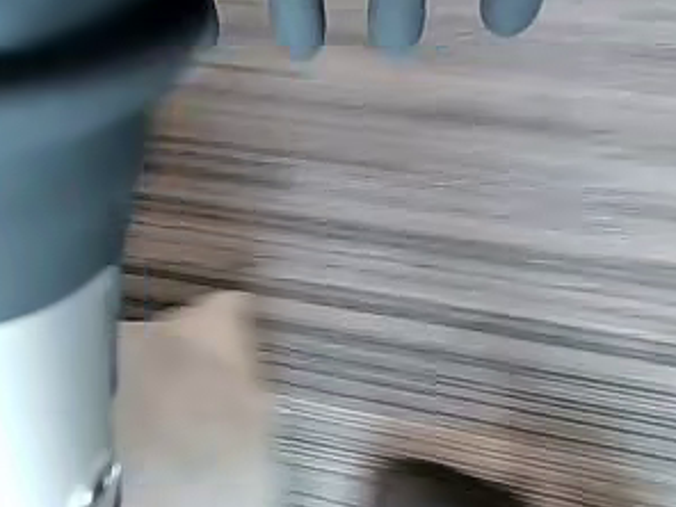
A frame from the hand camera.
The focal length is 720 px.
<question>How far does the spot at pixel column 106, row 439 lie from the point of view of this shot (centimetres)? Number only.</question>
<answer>10.8</answer>
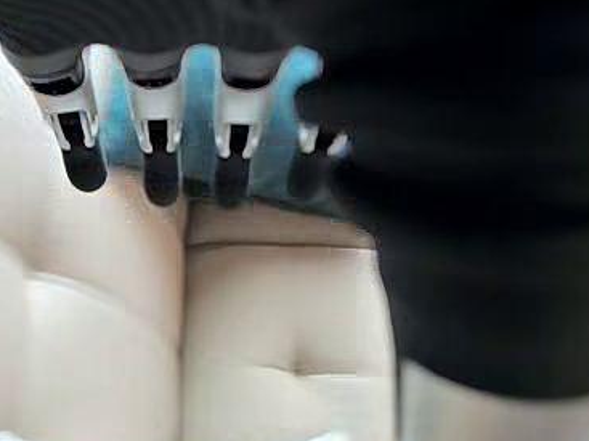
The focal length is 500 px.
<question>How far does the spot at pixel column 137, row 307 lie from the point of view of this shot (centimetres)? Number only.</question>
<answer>52.7</answer>
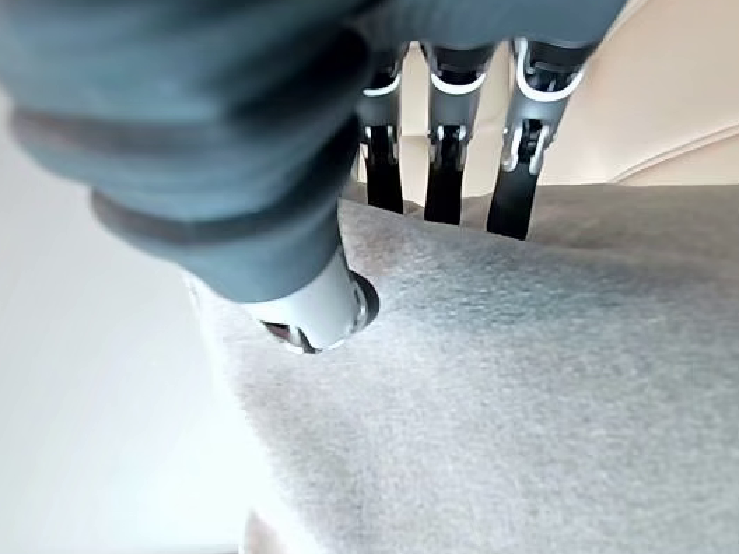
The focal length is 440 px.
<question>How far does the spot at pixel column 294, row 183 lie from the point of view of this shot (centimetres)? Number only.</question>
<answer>6.4</answer>
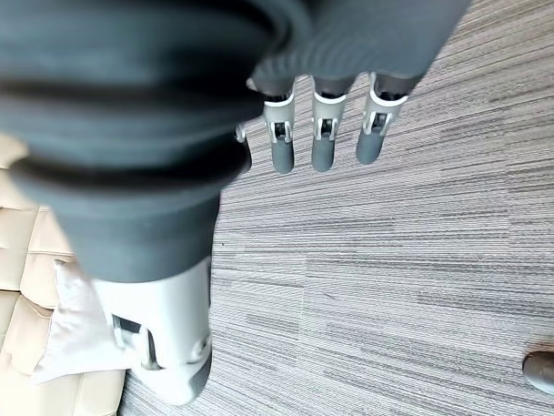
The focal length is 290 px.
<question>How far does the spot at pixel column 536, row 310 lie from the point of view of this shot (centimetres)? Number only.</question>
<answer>50.1</answer>
